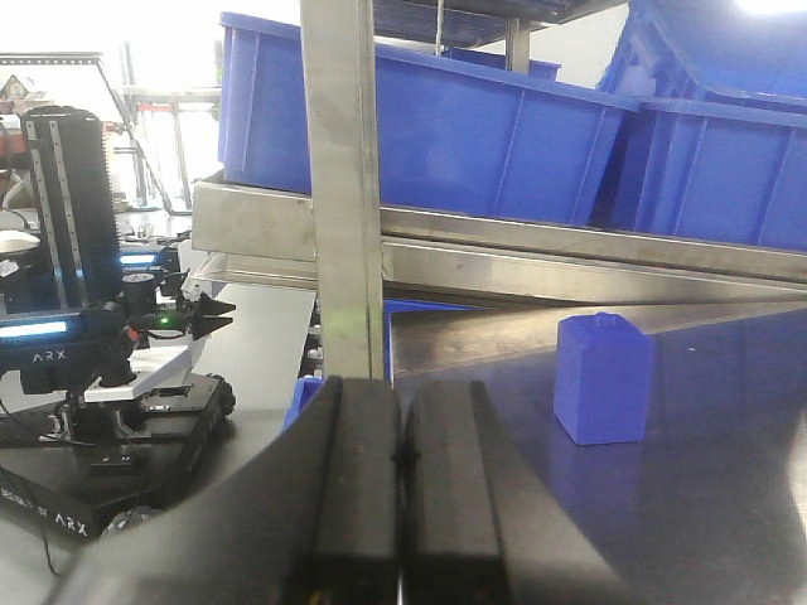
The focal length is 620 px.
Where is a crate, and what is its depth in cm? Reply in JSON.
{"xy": [713, 170], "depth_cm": 65.9}
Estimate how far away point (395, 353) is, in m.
0.51
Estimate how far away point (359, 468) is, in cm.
8.5
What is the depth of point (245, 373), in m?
1.95
